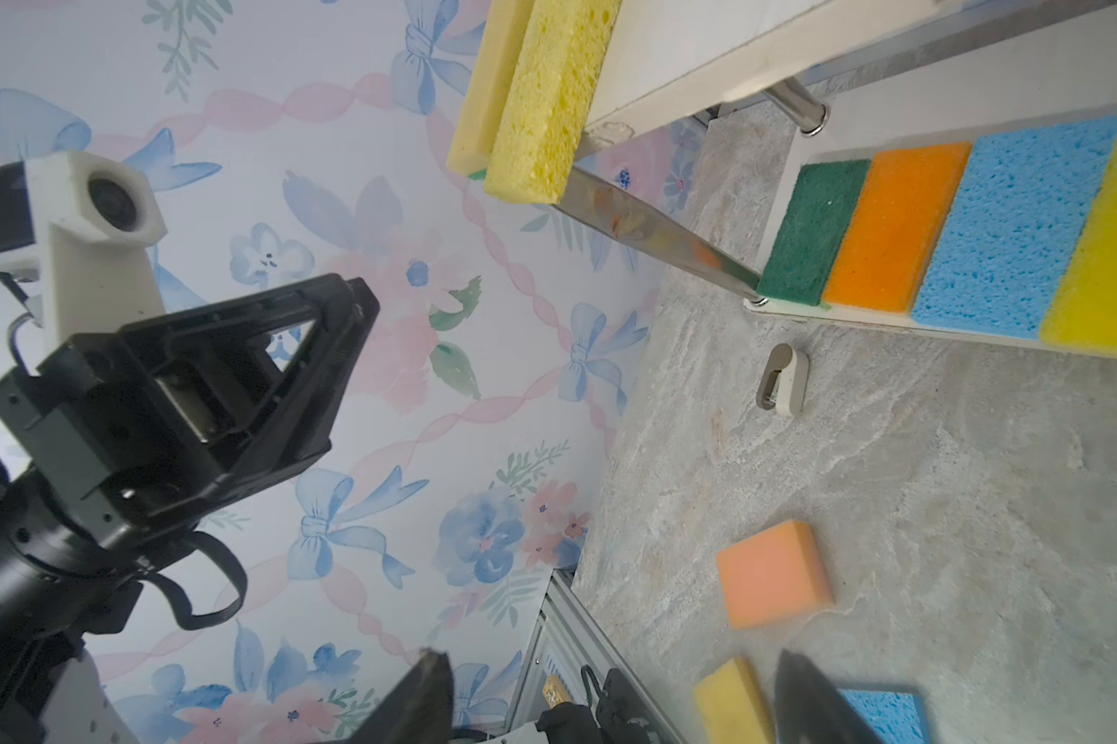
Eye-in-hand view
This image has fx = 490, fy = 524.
Q: Would a hand coming straight in from the right edge of the frame pass the pale yellow sponge at column 549, row 133's horizontal position before reaching the blue sponge at column 1035, row 172's? Answer in JSON.
A: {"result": "no"}
Q: If this photo were printed as a transparency, would the blue sponge at column 1035, row 172 appear on the left or right when viewed face-up? Answer in JSON.
A: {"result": "right"}
